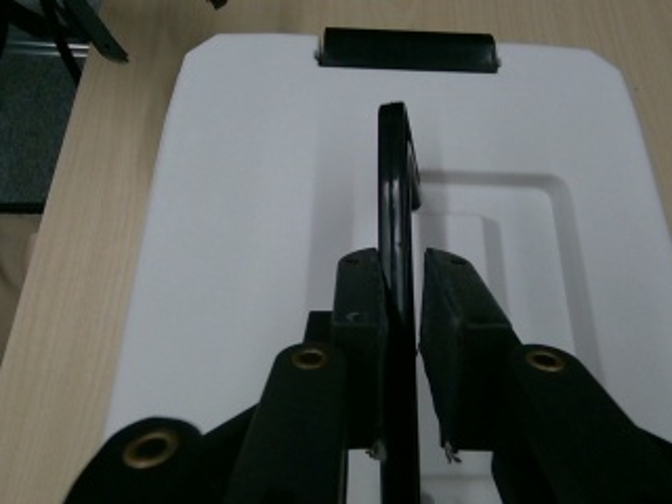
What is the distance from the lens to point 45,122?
1.131 meters

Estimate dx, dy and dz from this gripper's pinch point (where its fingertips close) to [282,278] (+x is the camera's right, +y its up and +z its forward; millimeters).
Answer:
(-28, 1, 17)

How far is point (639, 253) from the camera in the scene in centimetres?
14.4

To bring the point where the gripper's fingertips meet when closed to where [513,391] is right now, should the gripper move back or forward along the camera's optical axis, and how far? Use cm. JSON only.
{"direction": "back", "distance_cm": 4.6}

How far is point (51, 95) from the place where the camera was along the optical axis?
1162 millimetres

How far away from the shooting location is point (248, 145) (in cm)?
15.8

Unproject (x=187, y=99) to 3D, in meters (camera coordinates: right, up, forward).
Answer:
(-0.053, 0.055, 0.166)

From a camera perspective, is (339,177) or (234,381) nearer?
(234,381)

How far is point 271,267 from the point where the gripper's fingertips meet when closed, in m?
0.037

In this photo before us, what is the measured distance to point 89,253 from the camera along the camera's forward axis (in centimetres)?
29.8

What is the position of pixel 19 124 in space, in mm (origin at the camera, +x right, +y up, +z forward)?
(-766, 309, 1130)

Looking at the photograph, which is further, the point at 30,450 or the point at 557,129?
the point at 30,450

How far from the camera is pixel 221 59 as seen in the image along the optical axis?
17.3 centimetres

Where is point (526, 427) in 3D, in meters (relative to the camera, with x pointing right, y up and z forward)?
(0.026, -0.024, 0.060)

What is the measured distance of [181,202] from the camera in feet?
0.468

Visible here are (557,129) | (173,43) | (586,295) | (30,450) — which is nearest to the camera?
(586,295)

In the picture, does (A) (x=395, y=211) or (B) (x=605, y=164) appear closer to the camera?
(A) (x=395, y=211)

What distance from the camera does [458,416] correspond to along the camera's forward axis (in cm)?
7.7

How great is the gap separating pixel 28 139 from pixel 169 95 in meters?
0.996

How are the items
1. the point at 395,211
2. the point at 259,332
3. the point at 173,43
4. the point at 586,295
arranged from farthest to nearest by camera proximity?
the point at 173,43, the point at 586,295, the point at 259,332, the point at 395,211

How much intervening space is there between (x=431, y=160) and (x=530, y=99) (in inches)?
1.92

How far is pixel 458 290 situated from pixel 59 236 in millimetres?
298

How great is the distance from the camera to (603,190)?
153 mm

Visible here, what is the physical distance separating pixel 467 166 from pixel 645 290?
6.9cm

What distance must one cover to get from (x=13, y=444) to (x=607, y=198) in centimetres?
31.7

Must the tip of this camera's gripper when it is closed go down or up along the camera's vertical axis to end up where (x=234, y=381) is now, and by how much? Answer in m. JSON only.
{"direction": "down", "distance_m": 0.023}

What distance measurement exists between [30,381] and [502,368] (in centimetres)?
29.0
